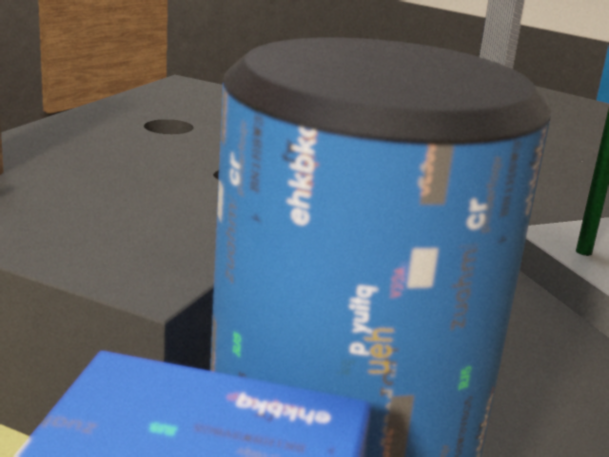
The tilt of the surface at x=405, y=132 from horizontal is 45 degrees.
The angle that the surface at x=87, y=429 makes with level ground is 0 degrees.
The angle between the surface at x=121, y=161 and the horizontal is 0 degrees.
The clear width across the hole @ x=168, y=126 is 2 centimetres.
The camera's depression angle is 24 degrees.
